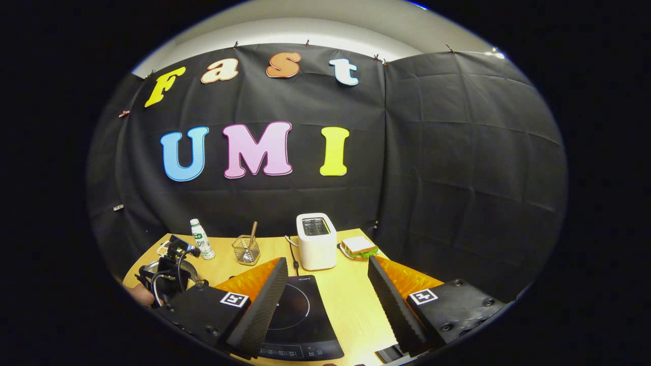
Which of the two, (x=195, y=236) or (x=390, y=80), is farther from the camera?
(x=390, y=80)

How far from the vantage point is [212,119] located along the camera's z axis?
26.24 inches

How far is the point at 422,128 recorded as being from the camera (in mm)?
808

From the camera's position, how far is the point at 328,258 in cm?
50.4

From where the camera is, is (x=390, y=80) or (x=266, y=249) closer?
(x=266, y=249)

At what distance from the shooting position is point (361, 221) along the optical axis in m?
1.100

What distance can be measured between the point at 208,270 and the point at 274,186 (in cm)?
60.1

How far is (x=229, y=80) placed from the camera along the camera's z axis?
2.103ft

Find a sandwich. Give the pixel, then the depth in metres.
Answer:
(358, 246), 0.589 metres

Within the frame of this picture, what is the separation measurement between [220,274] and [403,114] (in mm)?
1385

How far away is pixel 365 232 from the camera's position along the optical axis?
113.6cm

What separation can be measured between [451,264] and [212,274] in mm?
1146

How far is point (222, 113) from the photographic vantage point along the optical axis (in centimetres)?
68.2

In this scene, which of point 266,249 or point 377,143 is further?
point 377,143

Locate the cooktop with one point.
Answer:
(299,315)

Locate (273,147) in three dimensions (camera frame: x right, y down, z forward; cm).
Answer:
(-28.4, -24.3, 82.6)

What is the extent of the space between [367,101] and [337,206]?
2.770ft

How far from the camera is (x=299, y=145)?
2.869 feet

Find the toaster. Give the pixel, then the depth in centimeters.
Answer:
[316,241], 48.0 centimeters

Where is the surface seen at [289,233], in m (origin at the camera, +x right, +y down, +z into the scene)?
(-0.224, 0.315, 0.939)
